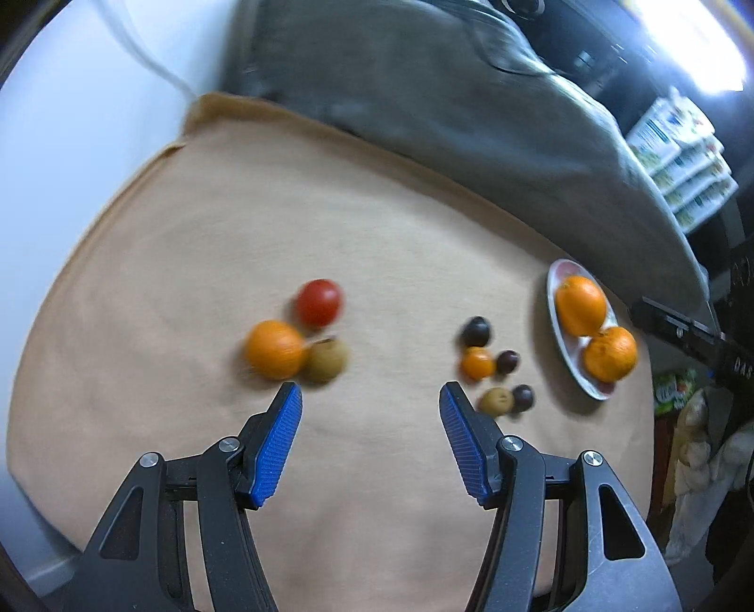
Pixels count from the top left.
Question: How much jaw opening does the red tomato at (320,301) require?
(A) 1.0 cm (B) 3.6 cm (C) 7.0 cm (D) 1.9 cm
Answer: B

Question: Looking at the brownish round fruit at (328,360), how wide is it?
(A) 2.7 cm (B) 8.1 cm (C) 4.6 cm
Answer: A

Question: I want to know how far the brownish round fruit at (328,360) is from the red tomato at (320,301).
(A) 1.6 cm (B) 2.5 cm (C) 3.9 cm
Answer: C

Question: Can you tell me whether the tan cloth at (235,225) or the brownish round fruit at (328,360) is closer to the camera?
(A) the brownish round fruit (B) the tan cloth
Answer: A

